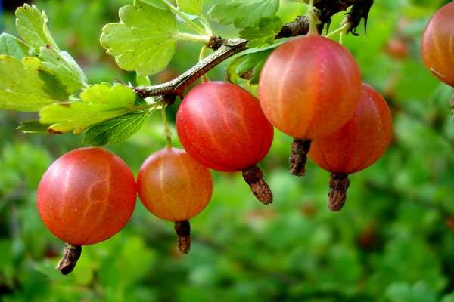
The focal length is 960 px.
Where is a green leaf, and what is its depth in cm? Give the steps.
Location: (89, 108)
Opposite edges: (41, 123), (134, 93)
Size in pixels = √((134 − 41)² + (123 − 93)²) = 98 px
True size ≈ 1.7 cm
Distance = focal length × true size / size in pixels = 960 × 1.7 / 98 = 16.7 cm
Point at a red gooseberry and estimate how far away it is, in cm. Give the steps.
Location: (308, 91)
Opposite edges: (291, 171), (320, 35)
Size in pixels = √((320 − 291)² + (171 − 35)²) = 139 px
True size ≈ 2.2 cm
Distance = focal length × true size / size in pixels = 960 × 2.2 / 139 = 15.2 cm
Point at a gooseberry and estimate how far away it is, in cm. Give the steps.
Location: (353, 143)
Opposite edges: (328, 205), (382, 97)
Size in pixels = √((382 − 328)² + (205 − 97)²) = 121 px
True size ≈ 2.1 cm
Distance = focal length × true size / size in pixels = 960 × 2.1 / 121 = 16.7 cm
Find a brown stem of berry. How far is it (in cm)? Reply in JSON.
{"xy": [258, 184], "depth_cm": 16.9}
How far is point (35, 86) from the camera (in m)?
0.166
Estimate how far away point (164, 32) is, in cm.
18.0
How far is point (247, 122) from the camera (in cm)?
16.4
